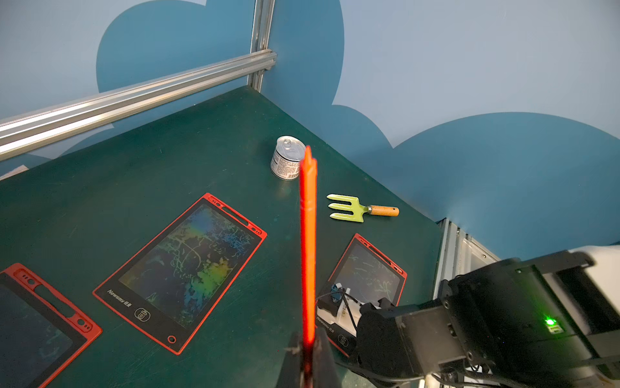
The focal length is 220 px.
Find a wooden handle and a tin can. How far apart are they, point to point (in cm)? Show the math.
Wooden handle: at (377, 210), depth ≈ 54.3 cm
Tin can: at (289, 152), depth ≈ 47.7 cm
Offset in the image plane ≈ 24.7 cm
Depth offset = 54.3 - 47.7 = 6.6 cm
Total distance = √(offset in the image plane² + depth offset²) = √(24.7² + 6.6²) = 25.6 cm
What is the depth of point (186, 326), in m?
0.305
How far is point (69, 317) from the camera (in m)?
0.270
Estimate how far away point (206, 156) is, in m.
0.469
